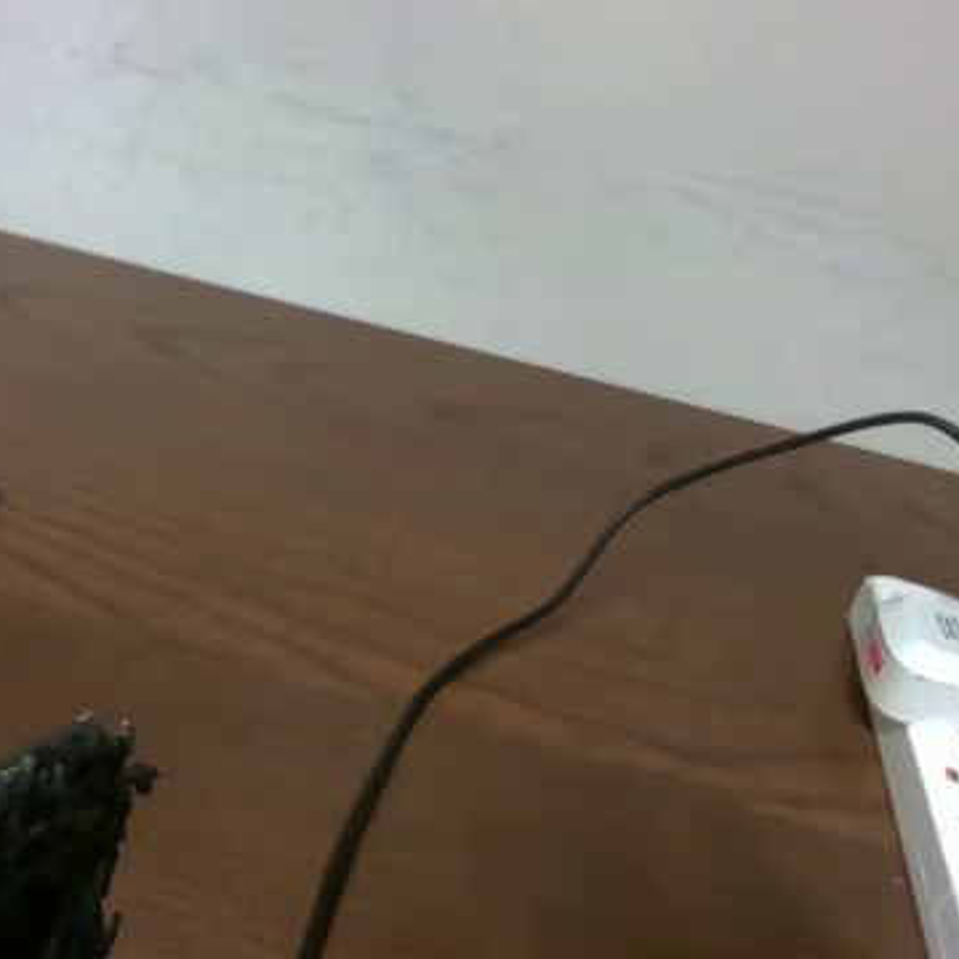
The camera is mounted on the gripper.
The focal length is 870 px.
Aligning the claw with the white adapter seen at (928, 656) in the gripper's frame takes 14.9 centimetres to the right and 12.7 centimetres down.
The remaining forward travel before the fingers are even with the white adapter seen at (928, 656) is 19.8 centimetres.
